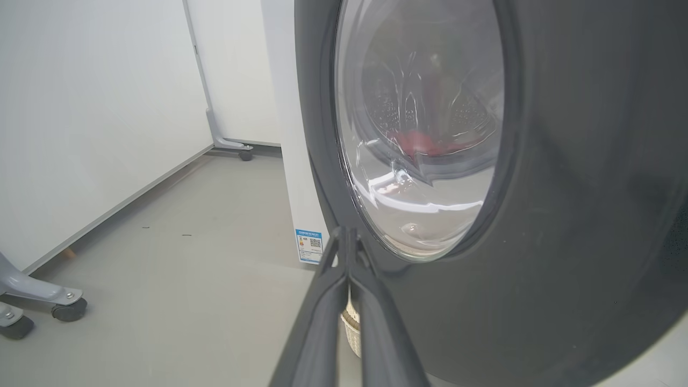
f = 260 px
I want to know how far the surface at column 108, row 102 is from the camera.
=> 720 millimetres
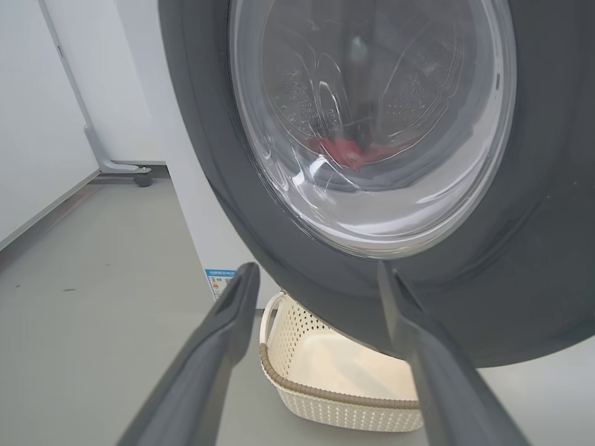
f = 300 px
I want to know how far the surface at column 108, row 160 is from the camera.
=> 1092 millimetres
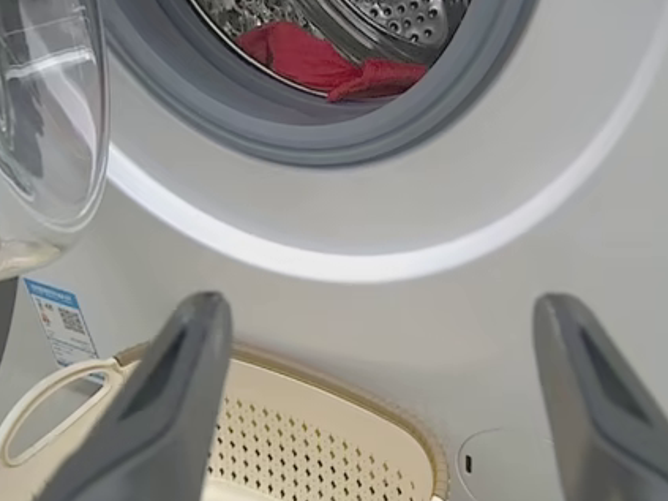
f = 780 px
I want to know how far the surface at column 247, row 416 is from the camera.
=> 594 millimetres
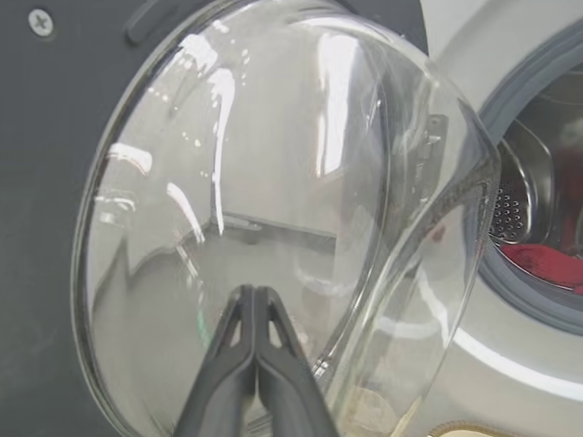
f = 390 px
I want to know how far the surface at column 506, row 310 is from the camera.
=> 458 millimetres
